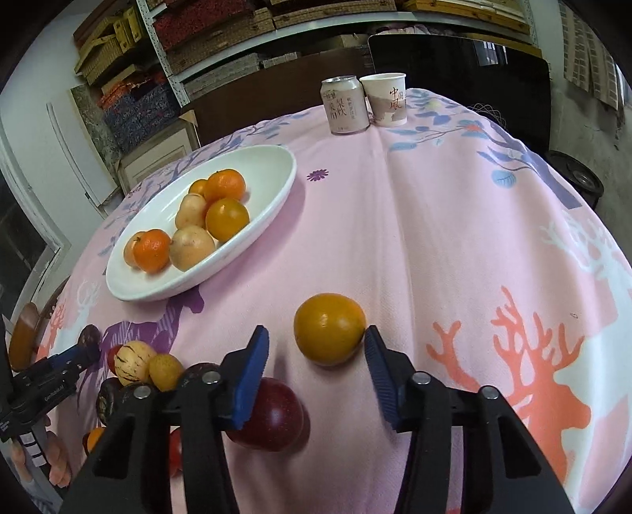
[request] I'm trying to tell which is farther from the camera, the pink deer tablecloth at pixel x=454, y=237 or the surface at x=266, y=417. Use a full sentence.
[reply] Given the pink deer tablecloth at pixel x=454, y=237 and the surface at x=266, y=417, the farther one from the lens is the pink deer tablecloth at pixel x=454, y=237.
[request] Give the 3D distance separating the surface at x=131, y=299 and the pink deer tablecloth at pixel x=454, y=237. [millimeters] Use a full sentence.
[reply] Taking depth into account, the surface at x=131, y=299 and the pink deer tablecloth at pixel x=454, y=237 are 250 millimeters apart.
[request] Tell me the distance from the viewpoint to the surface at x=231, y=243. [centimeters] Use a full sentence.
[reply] The range from the camera to the surface at x=231, y=243 is 16.1 centimeters.
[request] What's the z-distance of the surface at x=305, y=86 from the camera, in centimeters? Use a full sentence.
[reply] Along the camera's viewing axis, the surface at x=305, y=86 is 83.9 centimeters out.
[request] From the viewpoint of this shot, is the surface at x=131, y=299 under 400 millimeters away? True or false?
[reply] true
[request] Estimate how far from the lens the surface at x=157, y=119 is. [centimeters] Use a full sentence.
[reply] The range from the camera to the surface at x=157, y=119 is 95.7 centimeters.
